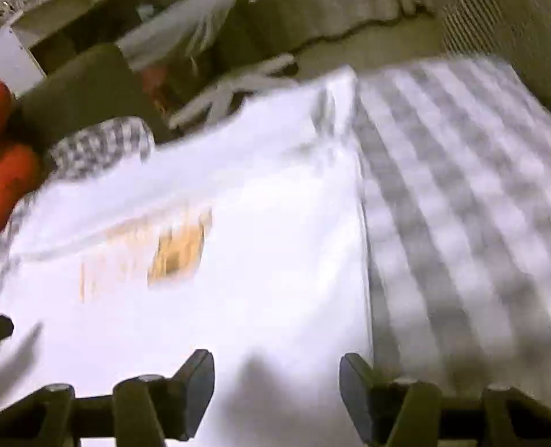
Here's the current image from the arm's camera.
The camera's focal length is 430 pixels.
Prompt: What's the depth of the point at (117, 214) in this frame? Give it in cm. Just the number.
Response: 34.6

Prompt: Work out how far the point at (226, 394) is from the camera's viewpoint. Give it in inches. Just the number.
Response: 7.2

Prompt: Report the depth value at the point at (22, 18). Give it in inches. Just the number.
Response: 38.4

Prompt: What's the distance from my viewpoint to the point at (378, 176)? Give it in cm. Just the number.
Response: 25.8

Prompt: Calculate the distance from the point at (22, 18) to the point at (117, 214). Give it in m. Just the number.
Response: 1.054

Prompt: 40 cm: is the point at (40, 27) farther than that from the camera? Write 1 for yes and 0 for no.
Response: 1

